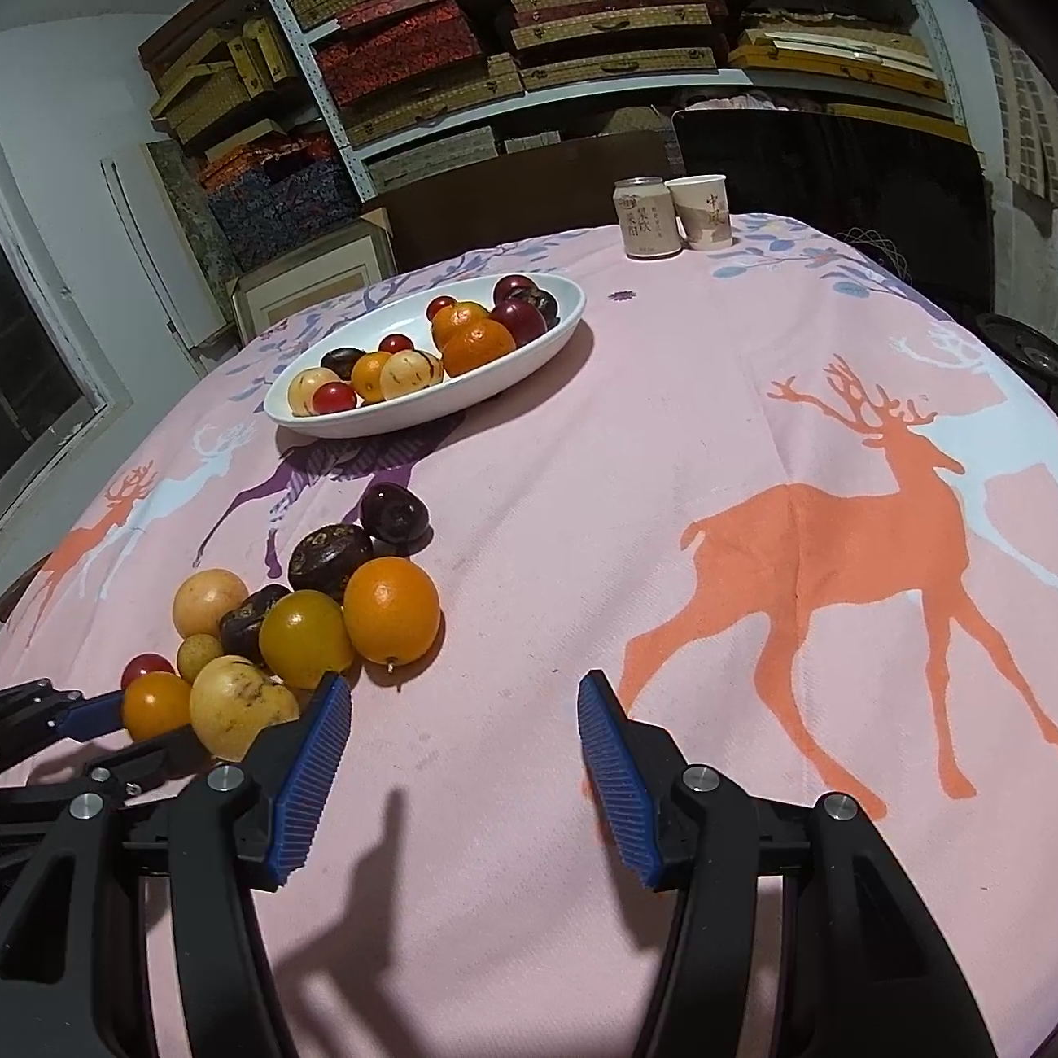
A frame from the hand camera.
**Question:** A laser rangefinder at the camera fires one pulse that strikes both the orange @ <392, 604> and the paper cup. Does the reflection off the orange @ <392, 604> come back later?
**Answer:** No.

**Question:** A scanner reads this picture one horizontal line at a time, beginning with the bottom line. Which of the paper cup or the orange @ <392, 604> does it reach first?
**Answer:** The orange.

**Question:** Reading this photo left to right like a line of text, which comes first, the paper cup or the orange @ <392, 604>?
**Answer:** The orange.

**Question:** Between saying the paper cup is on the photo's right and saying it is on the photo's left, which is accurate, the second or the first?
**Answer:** The first.

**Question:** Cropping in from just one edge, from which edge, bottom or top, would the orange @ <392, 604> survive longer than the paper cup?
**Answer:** Top.

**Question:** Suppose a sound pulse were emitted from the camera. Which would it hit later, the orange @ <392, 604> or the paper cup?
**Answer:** The paper cup.

